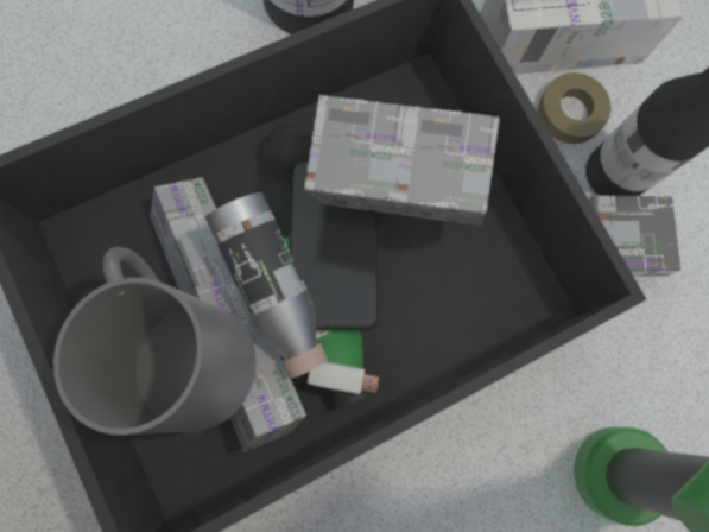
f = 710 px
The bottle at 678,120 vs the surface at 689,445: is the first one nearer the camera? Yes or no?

Yes.

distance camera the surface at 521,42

60.7 cm.

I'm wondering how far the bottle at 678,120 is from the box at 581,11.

15.3 cm.

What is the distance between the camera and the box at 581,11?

59.0 cm.

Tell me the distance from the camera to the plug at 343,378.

54.9 cm.

